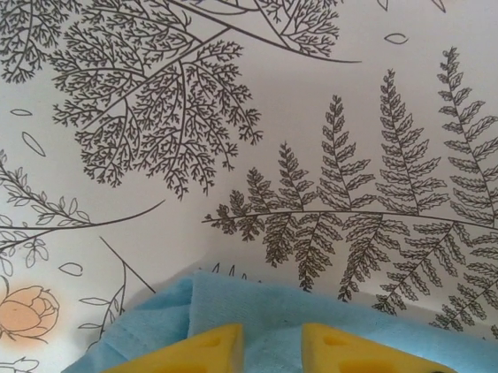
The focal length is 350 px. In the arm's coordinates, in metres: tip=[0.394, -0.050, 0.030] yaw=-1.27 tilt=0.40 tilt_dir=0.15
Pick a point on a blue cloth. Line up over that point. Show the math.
Blue cloth: at (205, 300)
Where the gripper would land: (271, 326)
Error right in the image ~ -0.019 m
Error up in the image ~ 0.009 m
Image right, in the arm's axes = (cos(yaw), sin(yaw)) = (cos(-1.27), sin(-1.27)) = (0.296, -0.955)
Image up, in the arm's axes = (-sin(yaw), cos(yaw)) = (0.955, 0.296)
Move = error right * image right + error up * image up = -0.019 * (0.296, -0.955) + 0.009 * (0.955, 0.296) = (0.003, 0.021) m
Goal = tip + move = (0.394, -0.050) + (0.003, 0.021) = (0.397, -0.029) m
Length of the move = sqrt(0.003**2 + 0.021**2) = 0.021 m
Already lined up (within 0.02 m)? 0.021 >= 0.02, so no
